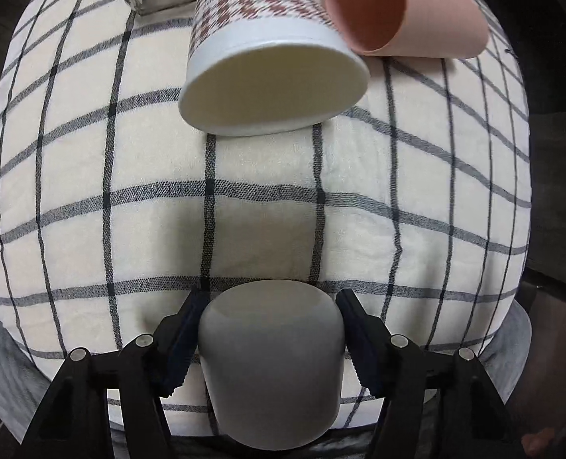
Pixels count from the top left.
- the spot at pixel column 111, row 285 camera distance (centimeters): 12
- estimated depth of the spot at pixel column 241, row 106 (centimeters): 8
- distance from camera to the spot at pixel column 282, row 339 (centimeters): 8
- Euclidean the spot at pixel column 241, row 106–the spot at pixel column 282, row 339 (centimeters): 9
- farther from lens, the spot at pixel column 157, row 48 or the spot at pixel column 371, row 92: spot at pixel column 371, row 92
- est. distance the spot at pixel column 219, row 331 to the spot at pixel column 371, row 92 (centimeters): 15
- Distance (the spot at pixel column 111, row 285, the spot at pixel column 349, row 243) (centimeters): 14
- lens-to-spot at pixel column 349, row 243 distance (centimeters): 14
